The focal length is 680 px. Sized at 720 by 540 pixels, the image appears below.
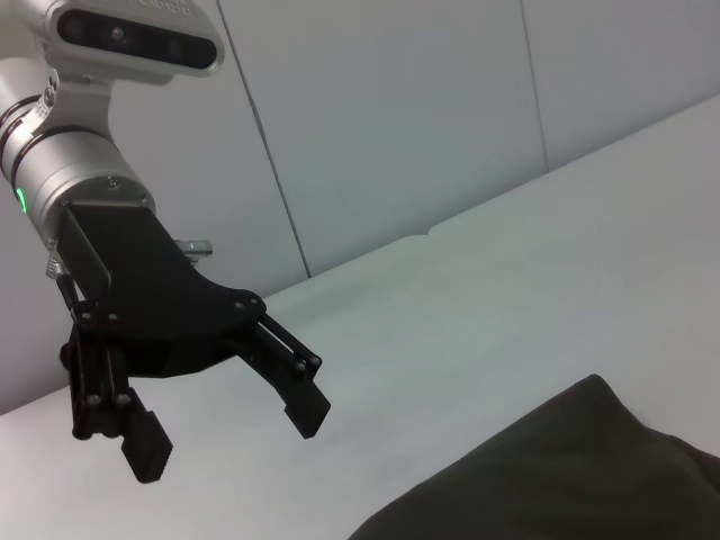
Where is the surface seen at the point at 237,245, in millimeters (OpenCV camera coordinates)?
(-152, -32, 807)

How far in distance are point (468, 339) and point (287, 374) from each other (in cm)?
30.9

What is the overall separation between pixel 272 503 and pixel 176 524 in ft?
0.24

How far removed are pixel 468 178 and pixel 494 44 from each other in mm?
171

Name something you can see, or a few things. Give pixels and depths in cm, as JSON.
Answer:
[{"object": "shirt", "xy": [563, 474], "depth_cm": 43.2}]

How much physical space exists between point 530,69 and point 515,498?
25.43 inches

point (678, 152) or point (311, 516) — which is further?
point (678, 152)

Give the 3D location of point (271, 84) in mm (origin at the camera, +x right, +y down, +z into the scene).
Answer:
(-108, -213, 774)

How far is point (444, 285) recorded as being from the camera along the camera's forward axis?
72.0 centimetres

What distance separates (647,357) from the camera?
51.7cm

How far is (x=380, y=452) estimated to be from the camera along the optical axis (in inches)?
19.65

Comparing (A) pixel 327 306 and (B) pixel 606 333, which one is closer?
(B) pixel 606 333

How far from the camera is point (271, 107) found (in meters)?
0.78

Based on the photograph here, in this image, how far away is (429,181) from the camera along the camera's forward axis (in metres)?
0.89

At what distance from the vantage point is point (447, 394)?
0.54m

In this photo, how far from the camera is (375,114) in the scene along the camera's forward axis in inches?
32.86

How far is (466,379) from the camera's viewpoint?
0.55 meters

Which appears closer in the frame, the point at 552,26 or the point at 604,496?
the point at 604,496
